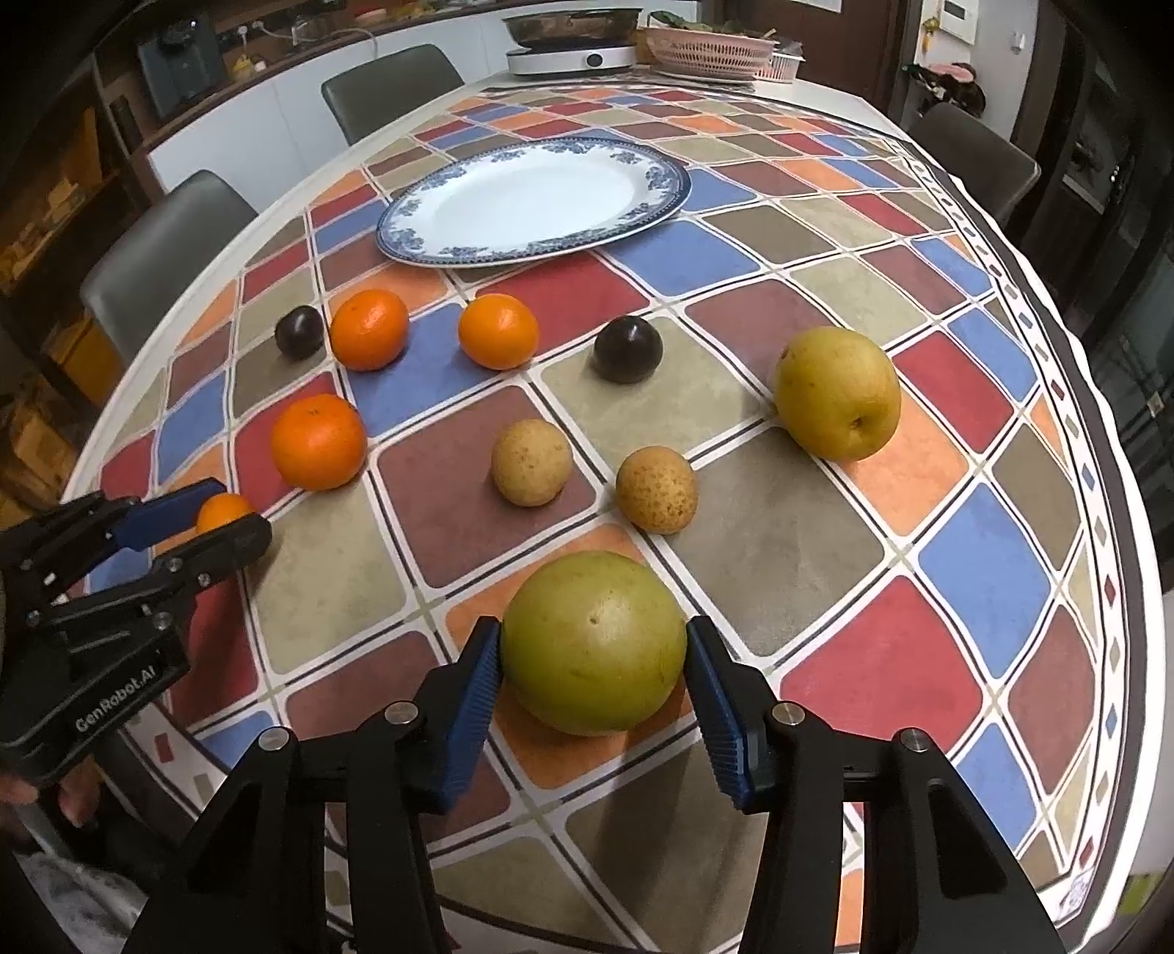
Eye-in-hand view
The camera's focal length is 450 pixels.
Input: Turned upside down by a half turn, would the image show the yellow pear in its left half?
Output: yes
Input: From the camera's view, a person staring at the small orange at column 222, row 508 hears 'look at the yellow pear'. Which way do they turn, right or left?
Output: right
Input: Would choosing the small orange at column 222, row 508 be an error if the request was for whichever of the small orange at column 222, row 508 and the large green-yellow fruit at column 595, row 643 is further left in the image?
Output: no
